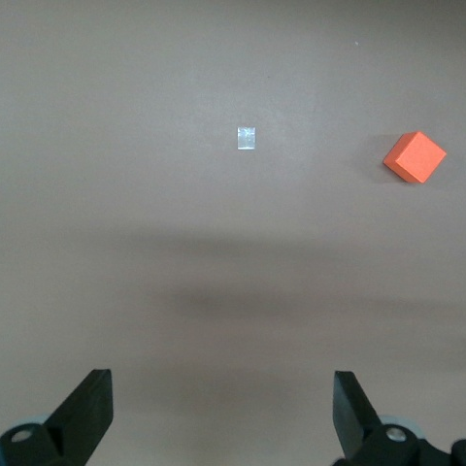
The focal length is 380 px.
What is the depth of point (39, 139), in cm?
52.6
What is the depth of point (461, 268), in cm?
56.4
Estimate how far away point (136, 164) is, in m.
0.534
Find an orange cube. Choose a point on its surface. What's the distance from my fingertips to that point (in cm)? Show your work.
Where the fingertips would meet: at (224, 379), depth ~ 16.4 cm
Orange cube: at (416, 155), depth ~ 48.8 cm
Forward = object depth - fingertip depth = 48.8 - 16.4 = 32.4 cm
Right of the fingertips ~ 22.9 cm
Down from the fingertips ~ -16.8 cm
Straight-line distance = sqrt(forward**2 + right**2 + down**2) = sqrt(32.4**2 + 22.9**2 + (-16.8)**2) = 43.1 cm
